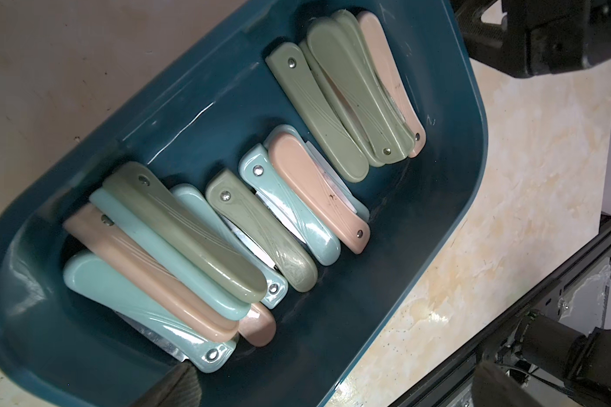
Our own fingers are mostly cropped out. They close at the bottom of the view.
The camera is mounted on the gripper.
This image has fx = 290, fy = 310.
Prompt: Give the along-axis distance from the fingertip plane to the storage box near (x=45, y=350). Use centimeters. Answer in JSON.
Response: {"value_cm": 1.7}

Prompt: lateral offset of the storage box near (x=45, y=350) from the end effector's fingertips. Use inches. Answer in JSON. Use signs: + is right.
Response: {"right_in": -4.3}

